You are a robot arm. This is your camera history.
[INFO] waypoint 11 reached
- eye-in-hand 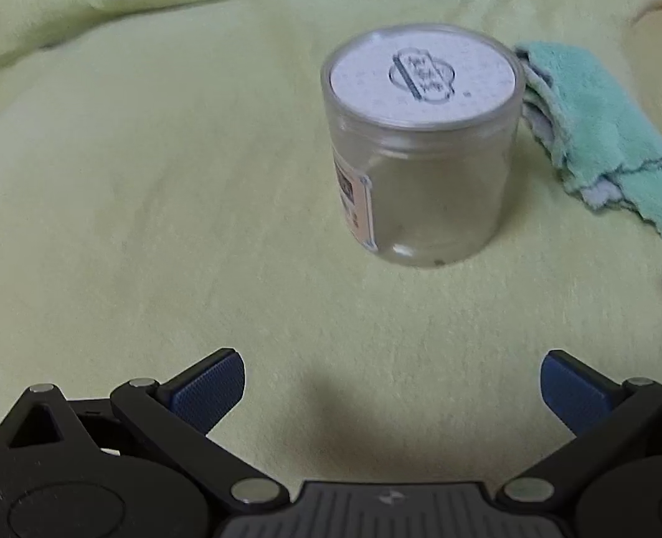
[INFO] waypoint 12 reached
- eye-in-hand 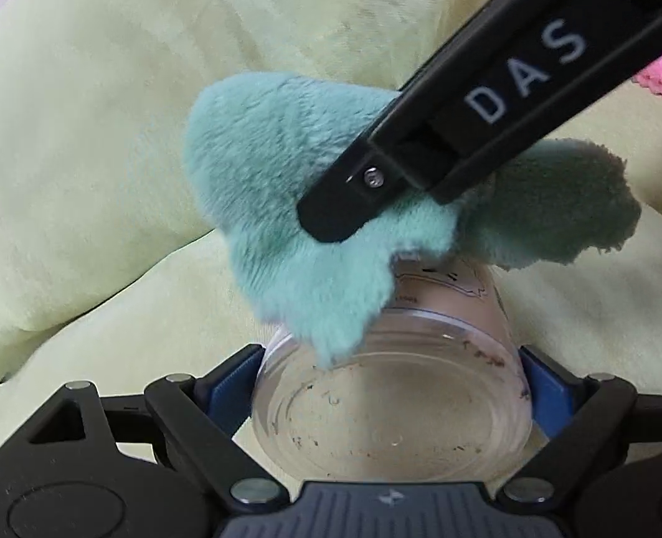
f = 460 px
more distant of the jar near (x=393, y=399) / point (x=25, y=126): point (x=25, y=126)
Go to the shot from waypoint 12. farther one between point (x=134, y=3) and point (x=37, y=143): point (x=37, y=143)
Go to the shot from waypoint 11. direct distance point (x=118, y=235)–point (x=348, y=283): 16 centimetres
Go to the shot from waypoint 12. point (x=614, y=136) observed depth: 35 centimetres
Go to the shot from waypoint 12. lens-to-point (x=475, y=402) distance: 11 centimetres
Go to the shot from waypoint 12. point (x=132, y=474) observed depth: 7 centimetres
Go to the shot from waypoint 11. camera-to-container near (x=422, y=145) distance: 16 centimetres
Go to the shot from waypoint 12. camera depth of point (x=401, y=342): 11 centimetres
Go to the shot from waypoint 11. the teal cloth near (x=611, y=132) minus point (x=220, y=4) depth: -31 centimetres
